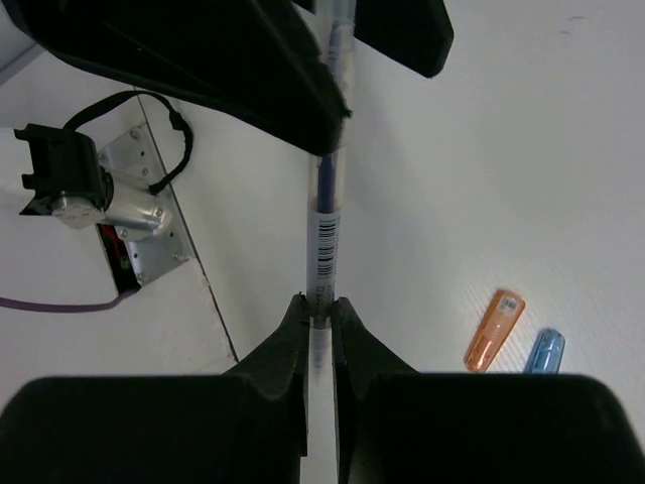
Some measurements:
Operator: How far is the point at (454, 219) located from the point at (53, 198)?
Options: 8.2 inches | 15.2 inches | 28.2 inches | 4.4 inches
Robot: 15.2 inches
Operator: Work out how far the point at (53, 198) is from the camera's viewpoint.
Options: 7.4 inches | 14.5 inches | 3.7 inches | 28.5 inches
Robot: 14.5 inches
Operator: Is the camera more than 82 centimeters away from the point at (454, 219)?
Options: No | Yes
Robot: No
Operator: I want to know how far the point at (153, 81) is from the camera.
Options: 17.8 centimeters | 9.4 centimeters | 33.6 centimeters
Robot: 9.4 centimeters
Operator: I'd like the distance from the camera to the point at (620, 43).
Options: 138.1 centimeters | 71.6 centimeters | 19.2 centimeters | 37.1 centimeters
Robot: 37.1 centimeters
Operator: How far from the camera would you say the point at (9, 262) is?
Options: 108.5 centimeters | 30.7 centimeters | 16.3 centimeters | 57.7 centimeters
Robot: 57.7 centimeters
